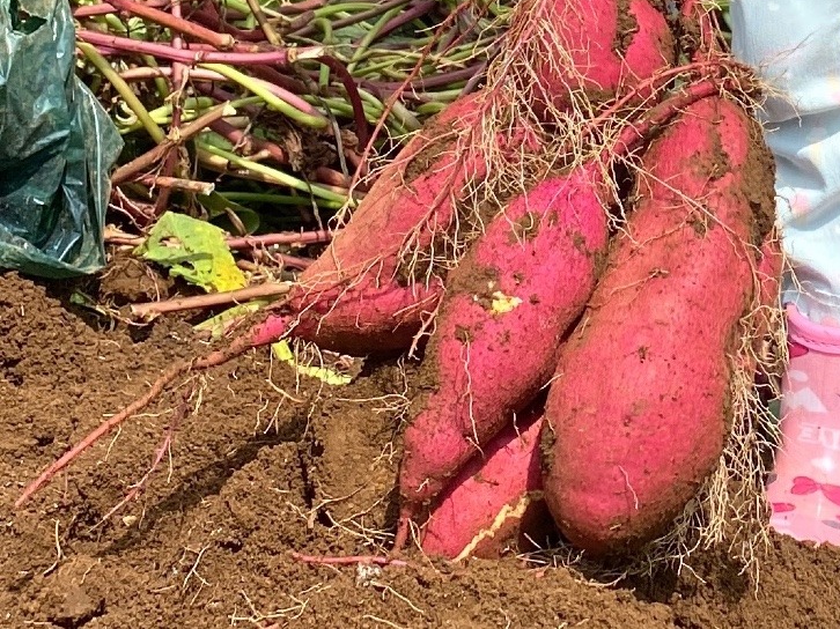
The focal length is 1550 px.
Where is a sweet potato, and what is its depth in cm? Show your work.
Location: (661, 337)
Endpoints: (594, 550), (730, 105)
Span in pixels = sqrt((730 - 594)**2 + (550 - 105)**2) = 465 px
True span ~ 27.3 cm
Depth = focal length * true span / span in pixels = 1550 * 27.3 / 465 = 91.0 cm
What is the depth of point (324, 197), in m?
1.226
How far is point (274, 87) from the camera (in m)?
1.197
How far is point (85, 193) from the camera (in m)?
1.096
